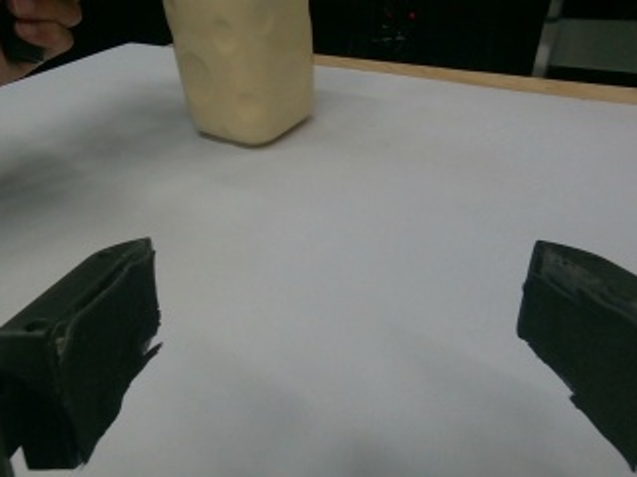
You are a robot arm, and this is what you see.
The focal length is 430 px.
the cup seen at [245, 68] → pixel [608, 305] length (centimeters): 26.3
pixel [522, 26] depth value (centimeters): 147.5
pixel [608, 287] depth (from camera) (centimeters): 7.4
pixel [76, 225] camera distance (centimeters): 26.1
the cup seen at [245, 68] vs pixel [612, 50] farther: pixel [612, 50]
